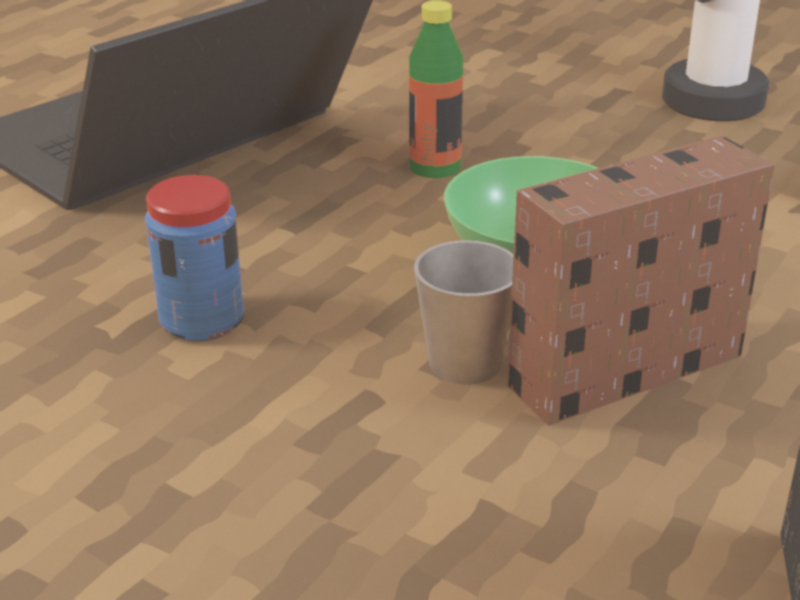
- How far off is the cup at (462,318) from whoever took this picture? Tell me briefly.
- 95.4 cm or so.
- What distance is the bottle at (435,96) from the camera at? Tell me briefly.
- Estimated at 126.3 cm.
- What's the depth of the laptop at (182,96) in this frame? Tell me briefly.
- The depth is 123.0 cm.
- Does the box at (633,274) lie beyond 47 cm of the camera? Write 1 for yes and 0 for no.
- 1
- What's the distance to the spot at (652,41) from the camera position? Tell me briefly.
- It's 165.4 cm away.
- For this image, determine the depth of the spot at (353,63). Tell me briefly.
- Looks like 159.3 cm.
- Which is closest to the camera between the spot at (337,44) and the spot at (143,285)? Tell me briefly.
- The nearer one is the spot at (143,285).
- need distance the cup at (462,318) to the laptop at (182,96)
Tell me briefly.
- Around 44.2 cm, point to point.
